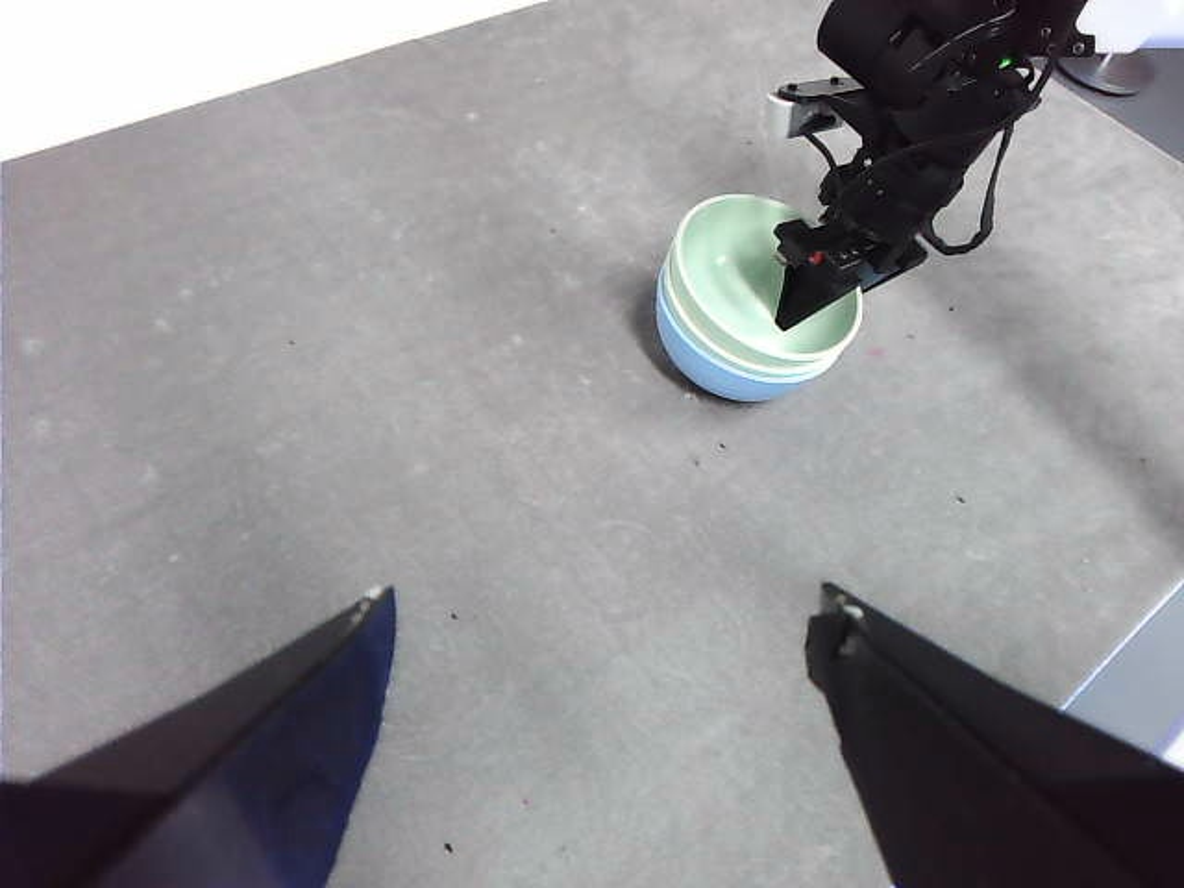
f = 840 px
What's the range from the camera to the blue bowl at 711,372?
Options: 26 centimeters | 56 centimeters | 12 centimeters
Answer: 56 centimeters
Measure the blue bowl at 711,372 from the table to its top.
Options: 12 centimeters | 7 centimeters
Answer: 7 centimeters
